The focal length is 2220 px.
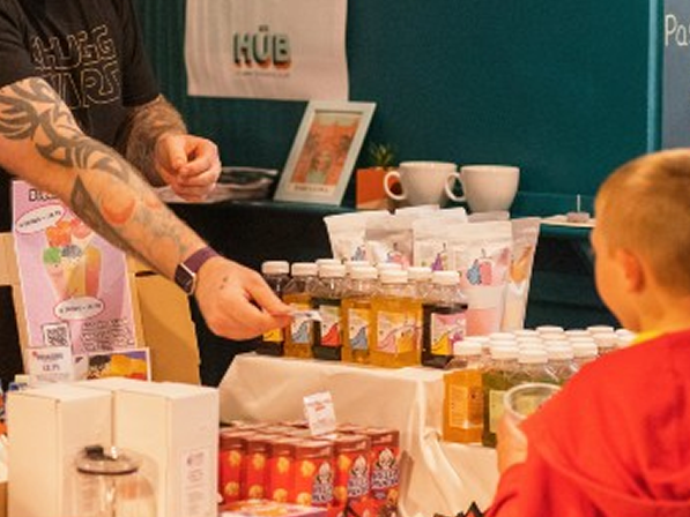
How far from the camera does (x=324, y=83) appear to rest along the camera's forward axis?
205 inches

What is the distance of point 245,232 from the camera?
5309 mm

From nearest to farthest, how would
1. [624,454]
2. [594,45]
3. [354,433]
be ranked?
1. [624,454]
2. [354,433]
3. [594,45]

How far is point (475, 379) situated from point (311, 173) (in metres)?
1.69

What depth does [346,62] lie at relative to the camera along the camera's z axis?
5145 millimetres

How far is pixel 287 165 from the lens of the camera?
524 centimetres

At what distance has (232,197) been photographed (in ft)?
17.0

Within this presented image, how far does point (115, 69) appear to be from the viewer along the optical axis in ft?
13.6

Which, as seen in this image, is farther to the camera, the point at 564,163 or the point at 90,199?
the point at 564,163

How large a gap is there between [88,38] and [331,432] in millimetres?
1030

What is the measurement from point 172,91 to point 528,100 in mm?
1197

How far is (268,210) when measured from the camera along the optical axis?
521 cm

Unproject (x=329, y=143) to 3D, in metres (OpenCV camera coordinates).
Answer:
(-0.03, -0.27, 5.15)

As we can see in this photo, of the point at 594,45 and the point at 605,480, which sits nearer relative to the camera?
the point at 605,480

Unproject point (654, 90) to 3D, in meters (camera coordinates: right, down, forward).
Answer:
(0.63, -0.34, 4.56)

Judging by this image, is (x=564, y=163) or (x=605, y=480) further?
(x=564, y=163)

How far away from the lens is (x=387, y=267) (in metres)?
3.74

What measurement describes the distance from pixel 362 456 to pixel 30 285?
1.99 feet

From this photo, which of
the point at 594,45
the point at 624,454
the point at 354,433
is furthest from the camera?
the point at 594,45

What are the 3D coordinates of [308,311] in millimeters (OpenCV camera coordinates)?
(-64, 91, 3840)

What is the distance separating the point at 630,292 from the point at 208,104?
292 cm

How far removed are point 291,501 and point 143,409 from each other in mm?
321

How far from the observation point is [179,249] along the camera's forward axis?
3.41m
